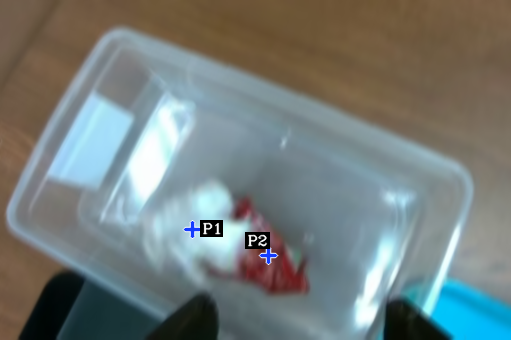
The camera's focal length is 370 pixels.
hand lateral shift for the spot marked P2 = left by 3.0cm
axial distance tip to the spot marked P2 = 19.5cm
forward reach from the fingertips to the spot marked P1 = 19.1cm
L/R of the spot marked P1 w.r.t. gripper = left
